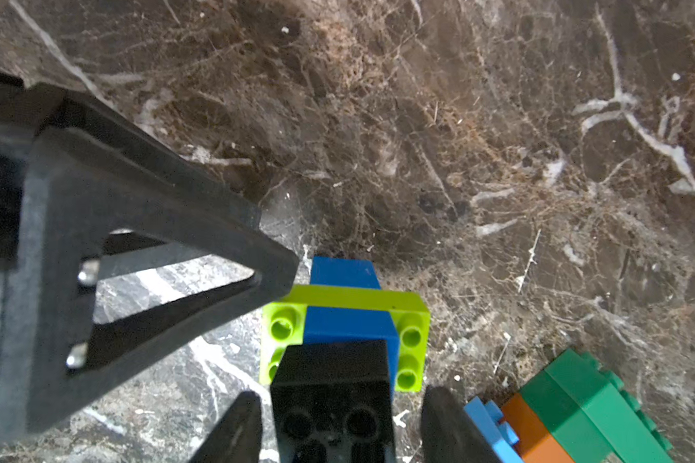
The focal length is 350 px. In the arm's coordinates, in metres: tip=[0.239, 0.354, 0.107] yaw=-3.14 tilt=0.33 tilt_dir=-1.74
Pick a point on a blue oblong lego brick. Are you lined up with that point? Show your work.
Blue oblong lego brick: at (343, 273)
Spot straight below the gripper: (345, 407)
Offset right in the picture ≈ 0.003 m
Offset up in the picture ≈ 0.013 m
Picture right, in the arm's axes = (cos(yaw), sin(yaw)) = (cos(-3.14), sin(-3.14)) = (-1.000, -0.002)
Picture up, in the arm's axes = (-sin(yaw), cos(yaw)) = (0.002, -1.000)
Move = offset right × picture right + offset up × picture up = 0.003 × (-1.000, -0.002) + 0.013 × (0.002, -1.000) = (-0.003, -0.013) m
New position = tip + move = (0.239, 0.354) + (-0.003, -0.013) = (0.236, 0.341) m
Length of the move = √((-0.003)² + (-0.013)²) = 0.013 m
Lined up (within 0.02 m)? 0.013 < 0.02, so yes
